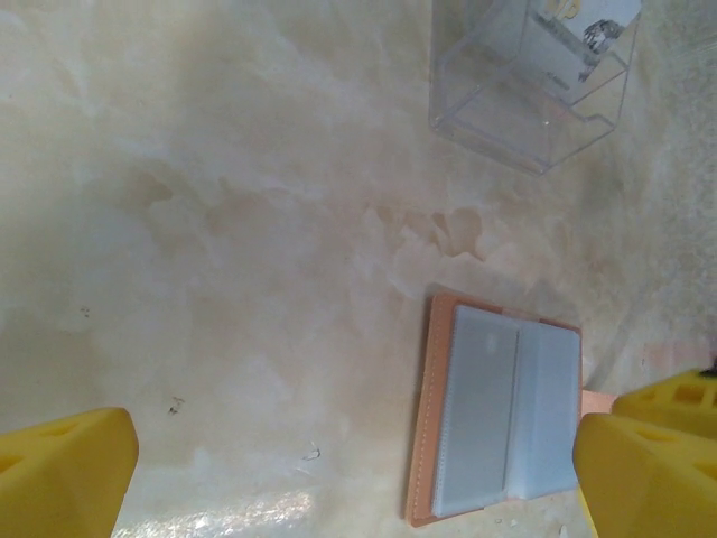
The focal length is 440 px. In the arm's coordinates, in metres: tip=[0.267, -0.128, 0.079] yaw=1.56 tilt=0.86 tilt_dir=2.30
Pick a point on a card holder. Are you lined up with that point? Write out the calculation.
Card holder: at (499, 414)
Going straight down, the gripper lands at: (221, 389)
Error right in the image: about 0.144 m
Error up in the image: about -0.027 m
Image right, in the arm's axes = (cos(yaw), sin(yaw)) = (cos(1.56), sin(1.56)) = (0.011, 1.000)
Image up, in the arm's axes = (-sin(yaw), cos(yaw)) = (-1.000, 0.011)
Move = error right * image right + error up * image up = 0.144 * (0.011, 1.000) + (-0.027) * (-1.000, 0.011) = (0.029, 0.144) m
Target = tip + move = (0.267, -0.128) + (0.029, 0.144) = (0.296, 0.016) m
Length of the move = sqrt(0.029^2 + 0.144^2) = 0.147 m
Lined up (within 0.02 m)? 0.147 >= 0.02, so no
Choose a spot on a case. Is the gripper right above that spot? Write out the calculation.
Case: at (532, 77)
Going straight down, the gripper lands at: (221, 389)
Error right in the image: about 0.157 m
Error up in the image: about 0.150 m
Image right, in the arm's axes = (cos(yaw), sin(yaw)) = (cos(1.56), sin(1.56)) = (0.011, 1.000)
Image up, in the arm's axes = (-sin(yaw), cos(yaw)) = (-1.000, 0.011)
Move = error right * image right + error up * image up = 0.157 * (0.011, 1.000) + 0.150 * (-1.000, 0.011) = (-0.148, 0.159) m
Target = tip + move = (0.267, -0.128) + (-0.148, 0.159) = (0.119, 0.031) m
Length of the move = sqrt((-0.148)^2 + 0.159^2) = 0.217 m
Lined up (within 0.02 m)? 0.217 >= 0.02, so no
